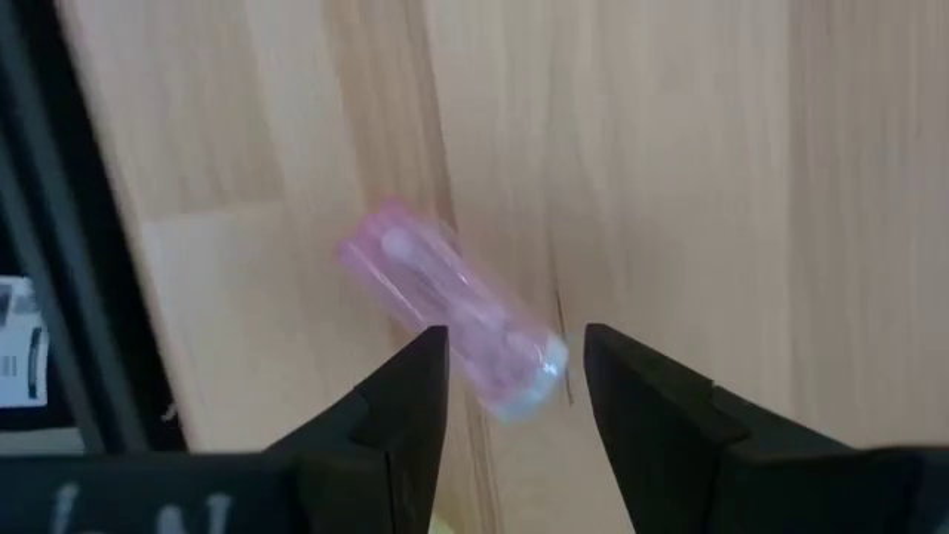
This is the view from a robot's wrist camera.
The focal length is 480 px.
### Approach-axis distance from fingertips to the pale pink bottle seen at (444,303), please. A rough figure will do. Use a full sentence.
Along the tool axis, the pale pink bottle seen at (444,303) sits beyond the tool tip by 23 millimeters.

### Looking at this frame, should the TCP go left to align with the pale pink bottle seen at (444,303)? Yes or no?
Yes

